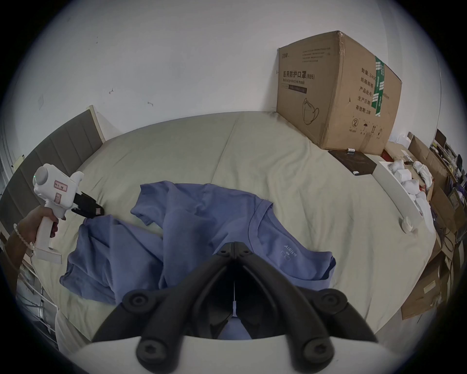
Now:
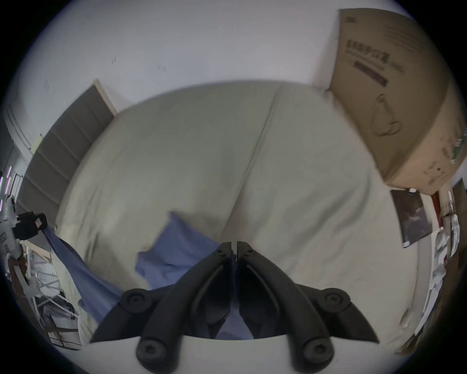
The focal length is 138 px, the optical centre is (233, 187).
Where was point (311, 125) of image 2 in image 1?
[261, 129]
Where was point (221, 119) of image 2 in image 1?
[201, 133]
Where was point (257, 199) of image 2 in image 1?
[232, 161]
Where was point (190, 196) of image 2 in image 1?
[187, 166]
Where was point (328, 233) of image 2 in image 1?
[282, 169]
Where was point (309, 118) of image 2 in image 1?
[260, 127]
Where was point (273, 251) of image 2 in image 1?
[247, 180]
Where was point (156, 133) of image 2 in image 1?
[152, 145]
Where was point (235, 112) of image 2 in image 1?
[210, 129]
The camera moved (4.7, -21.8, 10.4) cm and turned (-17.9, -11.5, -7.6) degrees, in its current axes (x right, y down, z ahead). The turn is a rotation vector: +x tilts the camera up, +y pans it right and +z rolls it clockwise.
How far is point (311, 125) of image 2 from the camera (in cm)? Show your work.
Same point in image 1: (261, 129)
Lens distortion: too large to triangulate
Depth ~ 34.5 cm
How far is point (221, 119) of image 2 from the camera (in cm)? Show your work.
Same point in image 1: (201, 133)
Lens distortion: too large to triangulate
Depth ~ 39.7 cm
